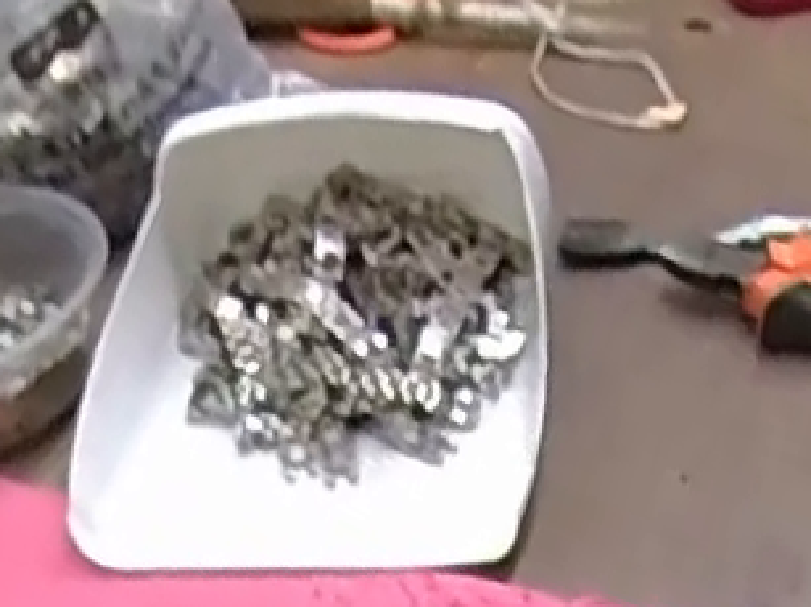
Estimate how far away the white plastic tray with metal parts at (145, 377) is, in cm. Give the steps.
Opposite edges: (83, 389), (548, 389)
Actual size ≈ 16.2 cm
Apparent size = 548 - 83 = 465 px
Focal length ≈ 1580 px
Distance = focal length · actual size / apparent size = 1580 · 16.2 / 465 = 55.0 cm
